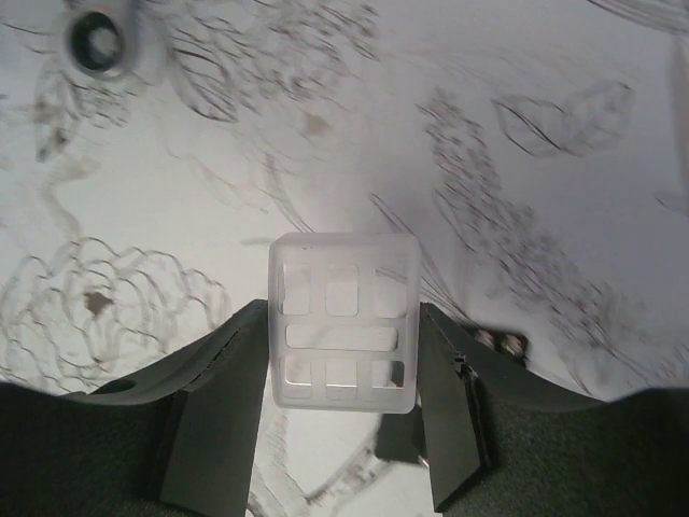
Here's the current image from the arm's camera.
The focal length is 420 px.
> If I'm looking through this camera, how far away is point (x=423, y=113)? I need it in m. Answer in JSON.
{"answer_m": 0.212}
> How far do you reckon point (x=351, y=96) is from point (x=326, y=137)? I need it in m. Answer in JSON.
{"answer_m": 0.024}
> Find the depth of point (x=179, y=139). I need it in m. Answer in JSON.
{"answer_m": 0.218}
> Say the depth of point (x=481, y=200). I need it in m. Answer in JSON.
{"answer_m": 0.218}
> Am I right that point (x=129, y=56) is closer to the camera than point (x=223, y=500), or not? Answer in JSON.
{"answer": false}
